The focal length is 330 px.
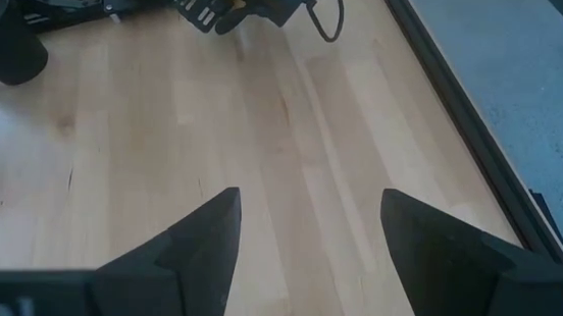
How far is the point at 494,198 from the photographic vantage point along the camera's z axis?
0.363 m

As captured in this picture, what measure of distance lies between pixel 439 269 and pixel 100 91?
0.513 metres

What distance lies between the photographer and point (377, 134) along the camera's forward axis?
1.341 feet

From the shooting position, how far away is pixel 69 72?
0.493 metres

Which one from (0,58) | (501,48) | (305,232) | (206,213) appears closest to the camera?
(206,213)

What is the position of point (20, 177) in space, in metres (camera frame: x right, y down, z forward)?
(-0.338, 0.026, 0.417)

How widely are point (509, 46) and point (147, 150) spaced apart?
1804 mm

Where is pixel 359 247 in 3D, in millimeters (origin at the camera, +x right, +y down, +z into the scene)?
(82, 94, 351)

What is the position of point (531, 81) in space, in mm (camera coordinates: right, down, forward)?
(1129, -347, 1492)

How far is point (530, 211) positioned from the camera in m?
0.339

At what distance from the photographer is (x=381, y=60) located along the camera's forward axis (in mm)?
459

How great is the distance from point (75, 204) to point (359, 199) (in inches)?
13.36

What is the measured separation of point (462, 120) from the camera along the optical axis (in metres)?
0.398

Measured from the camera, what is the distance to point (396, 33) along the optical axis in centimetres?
47.8

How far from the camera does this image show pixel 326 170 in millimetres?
392

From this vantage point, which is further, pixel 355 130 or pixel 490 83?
pixel 490 83

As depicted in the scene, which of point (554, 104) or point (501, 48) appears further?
point (501, 48)

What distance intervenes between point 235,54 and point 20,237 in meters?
0.359

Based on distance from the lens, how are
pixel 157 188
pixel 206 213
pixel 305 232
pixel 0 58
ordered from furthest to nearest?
pixel 0 58 → pixel 157 188 → pixel 305 232 → pixel 206 213

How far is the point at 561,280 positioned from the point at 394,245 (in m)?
0.046

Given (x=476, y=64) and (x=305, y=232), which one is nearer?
(x=305, y=232)

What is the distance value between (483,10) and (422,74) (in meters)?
1.665

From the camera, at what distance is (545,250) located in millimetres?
325
